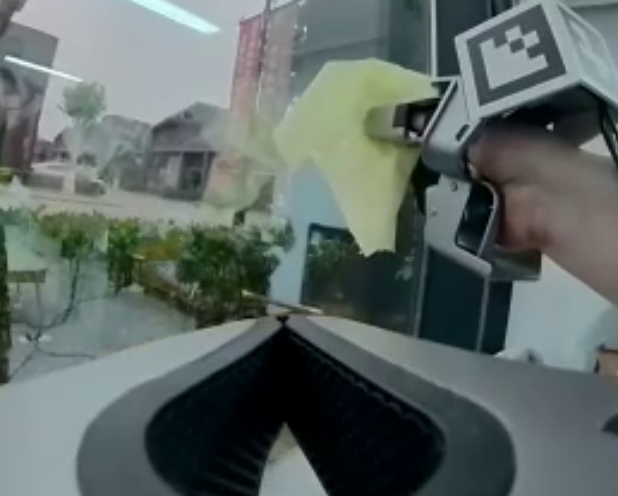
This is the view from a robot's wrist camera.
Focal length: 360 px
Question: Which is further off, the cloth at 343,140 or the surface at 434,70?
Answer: The surface at 434,70 is further away.

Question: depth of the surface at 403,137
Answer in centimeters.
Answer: The camera is 28.0 centimeters from the surface at 403,137.

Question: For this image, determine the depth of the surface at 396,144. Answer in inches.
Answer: 12.1 inches or so.

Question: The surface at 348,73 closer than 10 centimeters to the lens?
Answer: no

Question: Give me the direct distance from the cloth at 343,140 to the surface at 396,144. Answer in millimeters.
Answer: Approximately 51 millimeters.

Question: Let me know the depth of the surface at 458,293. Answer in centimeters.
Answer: Approximately 71.2 centimeters.

